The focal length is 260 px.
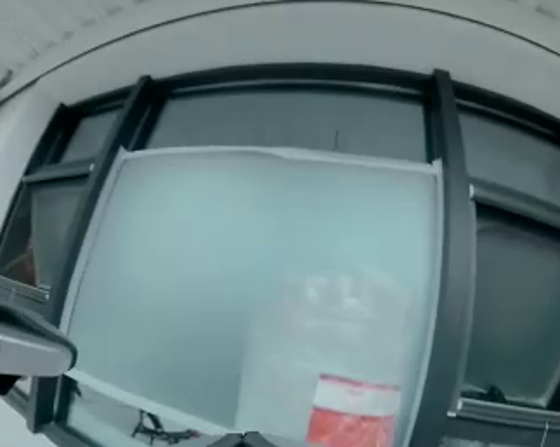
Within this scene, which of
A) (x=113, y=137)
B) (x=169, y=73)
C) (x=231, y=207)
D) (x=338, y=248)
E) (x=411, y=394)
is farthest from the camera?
(x=169, y=73)

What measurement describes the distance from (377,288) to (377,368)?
104 millimetres

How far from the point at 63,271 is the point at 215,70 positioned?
1.367m

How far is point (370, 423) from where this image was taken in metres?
0.261

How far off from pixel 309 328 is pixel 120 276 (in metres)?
1.068

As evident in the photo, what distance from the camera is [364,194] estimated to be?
3.507 feet

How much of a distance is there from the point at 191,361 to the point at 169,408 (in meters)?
0.223

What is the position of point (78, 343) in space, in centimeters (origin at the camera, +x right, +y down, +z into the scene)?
(-97.7, 52.7, 95.9)

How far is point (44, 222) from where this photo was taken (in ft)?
4.587

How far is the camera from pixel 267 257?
39.57 inches

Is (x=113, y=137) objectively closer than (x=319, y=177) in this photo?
No

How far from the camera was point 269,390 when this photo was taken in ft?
1.049

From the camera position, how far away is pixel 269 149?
1.220 m

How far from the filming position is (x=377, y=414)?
268 millimetres

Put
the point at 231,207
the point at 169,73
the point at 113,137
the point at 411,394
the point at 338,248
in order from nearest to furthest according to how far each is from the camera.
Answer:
the point at 411,394
the point at 338,248
the point at 231,207
the point at 113,137
the point at 169,73

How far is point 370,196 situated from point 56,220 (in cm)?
178.5

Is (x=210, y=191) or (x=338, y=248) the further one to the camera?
(x=210, y=191)

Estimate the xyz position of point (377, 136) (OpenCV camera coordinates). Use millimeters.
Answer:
(468, -438, 1295)

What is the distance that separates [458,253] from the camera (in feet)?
2.694

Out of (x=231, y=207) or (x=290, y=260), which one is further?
(x=231, y=207)

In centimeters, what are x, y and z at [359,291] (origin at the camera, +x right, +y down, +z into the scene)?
(10.7, 8.6, 33.4)

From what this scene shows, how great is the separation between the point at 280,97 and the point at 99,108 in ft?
4.454

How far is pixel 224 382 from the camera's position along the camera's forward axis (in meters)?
0.821
